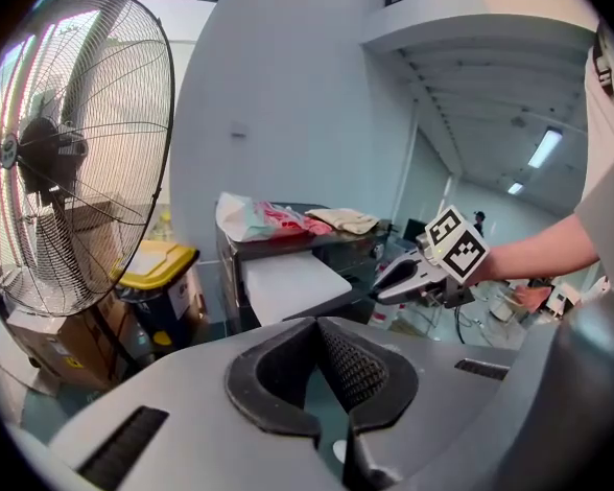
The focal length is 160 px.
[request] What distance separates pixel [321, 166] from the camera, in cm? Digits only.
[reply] 111.7
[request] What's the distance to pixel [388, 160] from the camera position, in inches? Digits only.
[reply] 60.8
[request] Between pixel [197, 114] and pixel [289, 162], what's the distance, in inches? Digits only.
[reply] 24.4
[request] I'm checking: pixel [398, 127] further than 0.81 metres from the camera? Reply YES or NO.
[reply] YES
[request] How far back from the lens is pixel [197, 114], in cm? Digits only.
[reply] 58.2
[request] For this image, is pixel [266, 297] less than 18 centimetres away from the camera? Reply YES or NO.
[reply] NO
